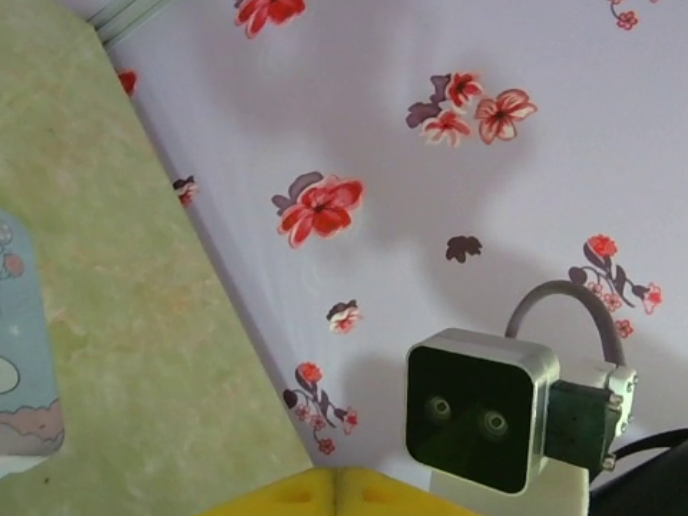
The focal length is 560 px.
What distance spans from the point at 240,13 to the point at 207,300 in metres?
0.39

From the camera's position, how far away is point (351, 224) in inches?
27.69

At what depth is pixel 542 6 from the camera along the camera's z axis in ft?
2.17

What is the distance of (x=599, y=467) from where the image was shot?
0.16 meters

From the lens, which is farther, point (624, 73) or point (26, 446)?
point (624, 73)

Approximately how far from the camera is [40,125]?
493mm

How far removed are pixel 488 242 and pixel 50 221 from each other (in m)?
0.46

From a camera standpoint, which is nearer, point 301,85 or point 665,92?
point 665,92

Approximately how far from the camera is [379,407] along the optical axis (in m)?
0.69

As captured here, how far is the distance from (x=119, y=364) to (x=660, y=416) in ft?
1.86

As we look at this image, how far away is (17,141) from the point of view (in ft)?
1.48

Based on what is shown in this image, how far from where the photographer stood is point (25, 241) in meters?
0.28

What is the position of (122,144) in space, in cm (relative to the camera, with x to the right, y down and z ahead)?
(-24.6, -12.6, 62.3)

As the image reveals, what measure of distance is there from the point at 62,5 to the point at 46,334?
56.9 centimetres

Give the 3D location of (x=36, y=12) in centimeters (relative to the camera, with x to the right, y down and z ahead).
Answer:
(-32.9, -26.3, 60.1)

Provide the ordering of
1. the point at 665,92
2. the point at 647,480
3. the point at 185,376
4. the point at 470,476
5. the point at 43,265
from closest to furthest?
the point at 470,476, the point at 647,480, the point at 43,265, the point at 185,376, the point at 665,92

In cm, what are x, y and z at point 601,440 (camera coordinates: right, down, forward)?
(7.4, 5.2, 16.0)

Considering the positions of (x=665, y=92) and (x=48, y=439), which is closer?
(x=48, y=439)

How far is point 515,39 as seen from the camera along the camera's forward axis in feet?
2.19

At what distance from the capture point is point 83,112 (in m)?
0.58

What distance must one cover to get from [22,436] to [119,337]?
22.1 cm

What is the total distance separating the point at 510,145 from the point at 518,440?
0.55 metres

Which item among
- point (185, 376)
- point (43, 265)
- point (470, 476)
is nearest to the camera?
point (470, 476)
